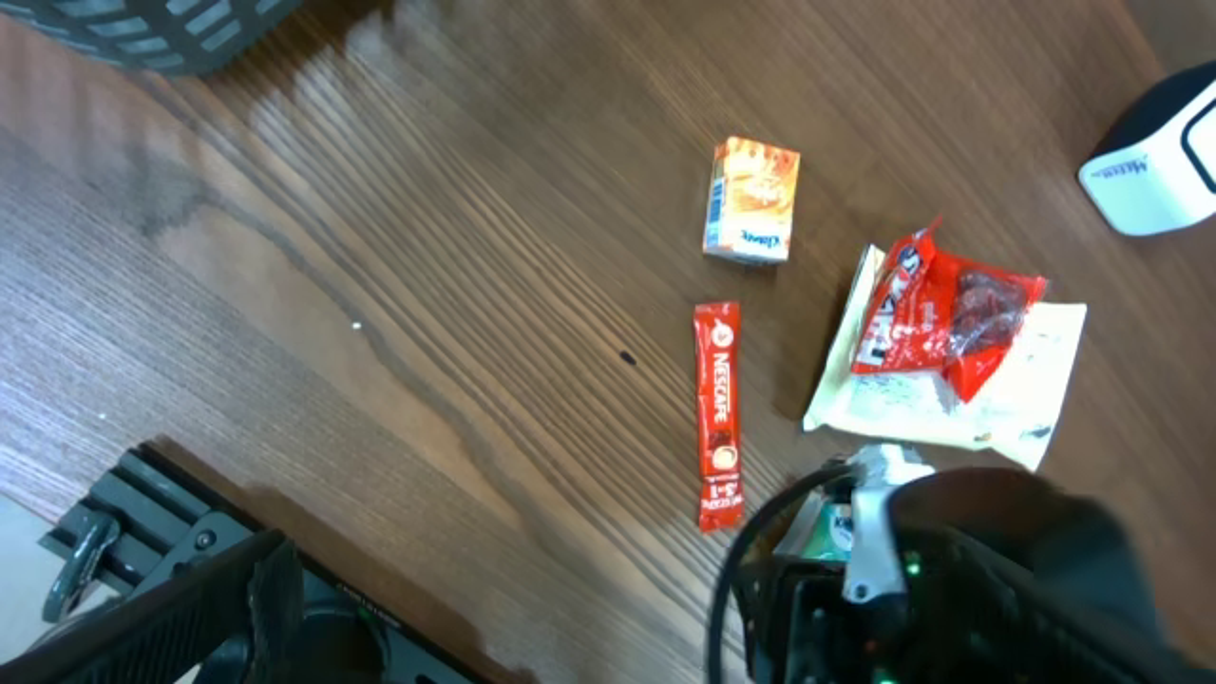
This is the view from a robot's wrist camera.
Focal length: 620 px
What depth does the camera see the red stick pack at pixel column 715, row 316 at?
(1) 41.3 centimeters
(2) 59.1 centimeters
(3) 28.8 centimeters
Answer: (1)
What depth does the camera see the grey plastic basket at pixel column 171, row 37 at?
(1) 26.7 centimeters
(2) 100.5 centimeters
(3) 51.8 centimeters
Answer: (1)
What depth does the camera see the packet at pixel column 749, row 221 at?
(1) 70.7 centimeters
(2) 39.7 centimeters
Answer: (2)
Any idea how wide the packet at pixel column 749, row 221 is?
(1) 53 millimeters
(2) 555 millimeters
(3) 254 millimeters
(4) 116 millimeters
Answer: (1)
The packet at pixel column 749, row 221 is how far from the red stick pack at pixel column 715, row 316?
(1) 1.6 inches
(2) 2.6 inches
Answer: (2)
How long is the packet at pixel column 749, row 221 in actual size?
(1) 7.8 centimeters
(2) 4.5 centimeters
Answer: (1)
